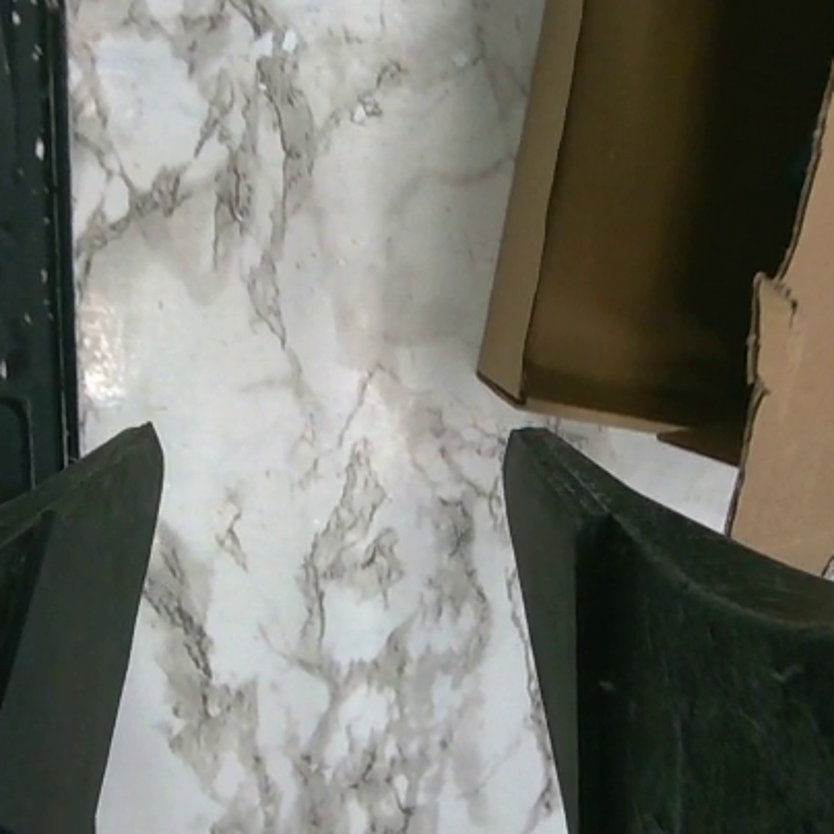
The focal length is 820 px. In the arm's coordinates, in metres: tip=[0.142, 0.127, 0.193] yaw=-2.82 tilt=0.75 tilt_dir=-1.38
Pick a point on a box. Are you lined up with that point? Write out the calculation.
Box: at (799, 13)
Where the gripper would land if lowered vertically: (290, 327)
Offset right in the image ~ 0.212 m
Offset up in the image ~ 0.128 m
Image right, in the arm's axes = (cos(yaw), sin(yaw)) = (cos(-2.82), sin(-2.82)) = (-0.949, -0.316)
Image up, in the arm's axes = (-sin(yaw), cos(yaw)) = (0.316, -0.949)
Move = offset right * image right + offset up * image up = 0.212 * (-0.949, -0.316) + 0.128 * (0.316, -0.949) = (-0.161, -0.188) m
Target = tip + move = (0.142, 0.127) + (-0.161, -0.188) = (-0.019, -0.061) m
Length of the move = sqrt((-0.161)**2 + (-0.188)**2) = 0.248 m
Lined up (within 0.02 m)? 0.248 >= 0.02, so no
